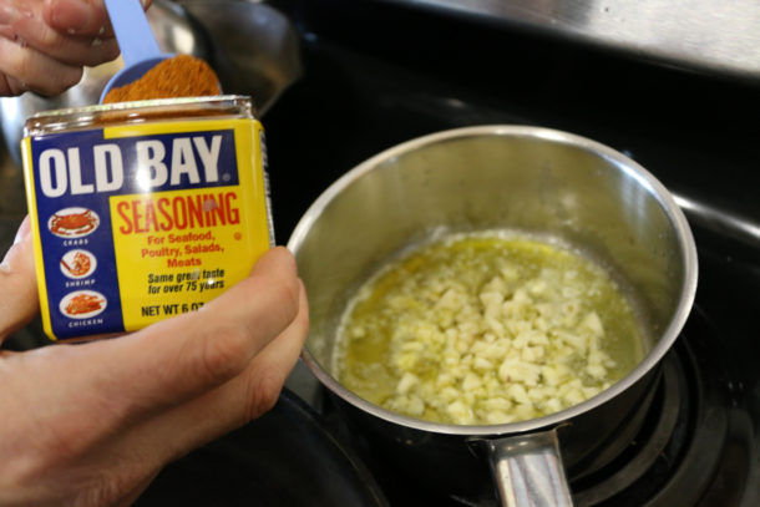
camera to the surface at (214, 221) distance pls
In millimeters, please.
350

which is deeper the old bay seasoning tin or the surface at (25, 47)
surface at (25, 47)

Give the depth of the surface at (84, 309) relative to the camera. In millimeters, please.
351

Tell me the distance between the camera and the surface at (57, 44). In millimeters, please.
483

